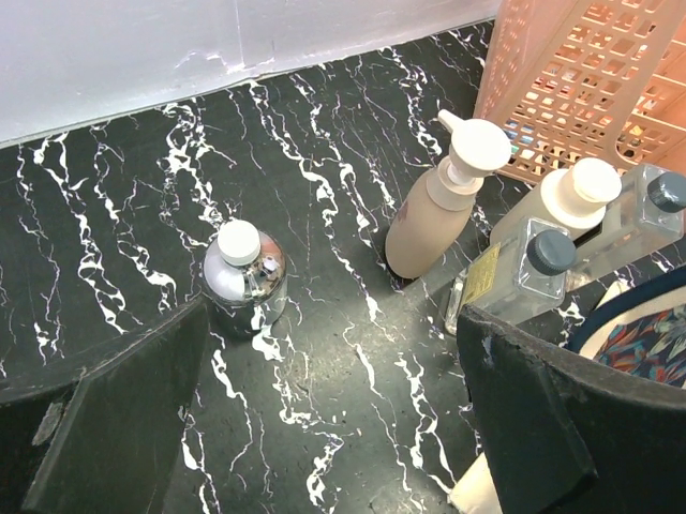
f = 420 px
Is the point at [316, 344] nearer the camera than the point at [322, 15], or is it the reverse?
The point at [316, 344]
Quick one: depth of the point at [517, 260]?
0.342 meters
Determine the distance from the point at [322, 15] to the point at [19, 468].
0.621 meters
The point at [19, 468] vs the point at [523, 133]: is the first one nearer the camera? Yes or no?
Yes
